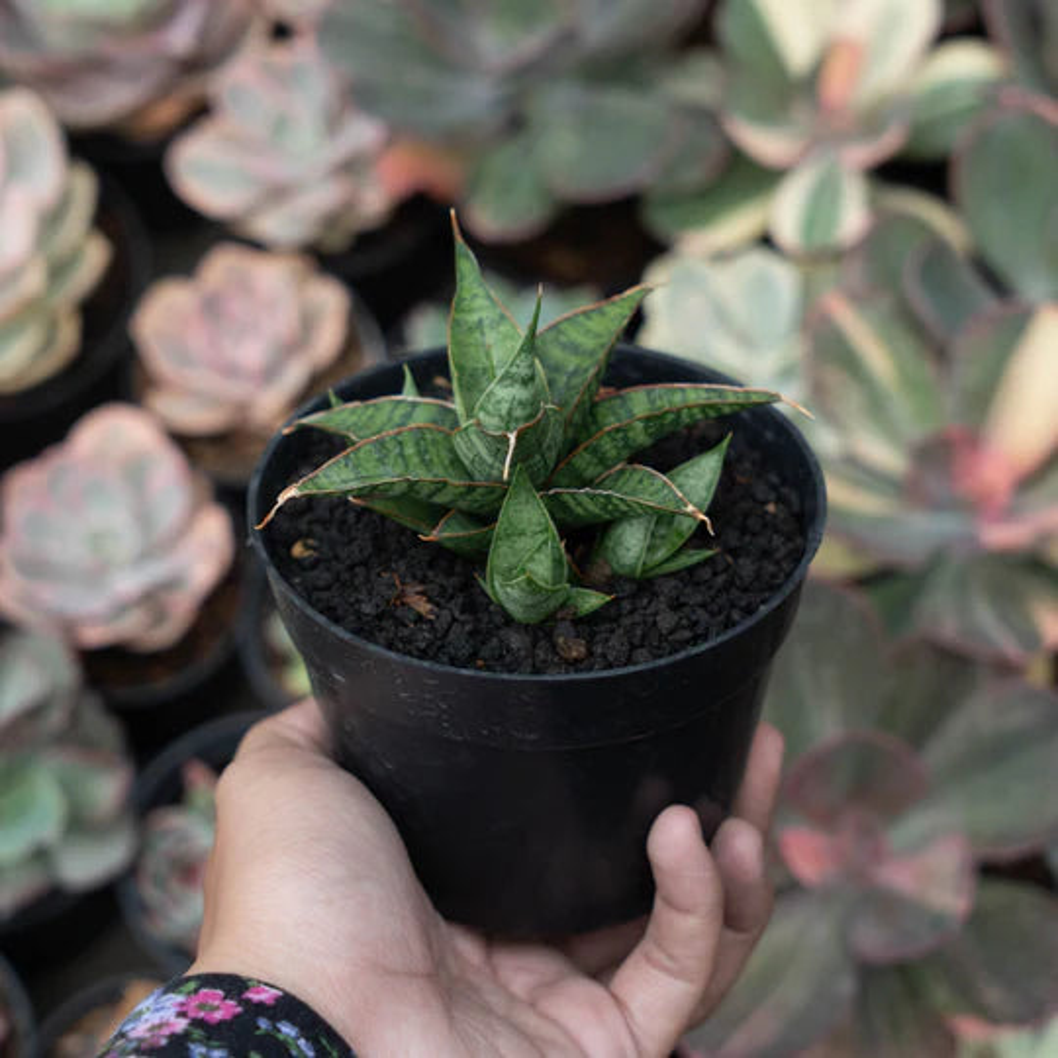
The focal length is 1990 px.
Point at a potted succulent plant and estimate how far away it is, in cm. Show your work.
Position in the image: (514, 651)
Opposite edges: (461, 245), (549, 927)
Span in the image = √((549 - 461)² + (927 - 245)²) = 688 px
True span ≈ 13.2 cm
Distance from the camera = focal length · true span / span in the image = 1990 · 13.2 / 688 = 38.2 cm
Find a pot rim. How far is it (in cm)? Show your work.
Position in the image: (553, 678)
Opposite edges: (255, 553), (823, 526)
Span in the image = √((823 - 255)² + (553 - 526)²) = 569 px
True span ≈ 10.9 cm
Distance from the camera = focal length · true span / span in the image = 1990 · 10.9 / 569 = 38.1 cm
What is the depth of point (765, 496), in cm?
40.8
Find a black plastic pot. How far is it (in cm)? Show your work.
Position in the image: (547, 745)
Opposite edges: (394, 816), (817, 545)
Span in the image = √((817 - 394)² + (816 - 545)²) = 502 px
True span ≈ 9.8 cm
Distance from the camera = focal length · true span / span in the image = 1990 · 9.8 / 502 = 38.8 cm
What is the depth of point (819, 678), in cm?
54.5
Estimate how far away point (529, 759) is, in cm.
37.7
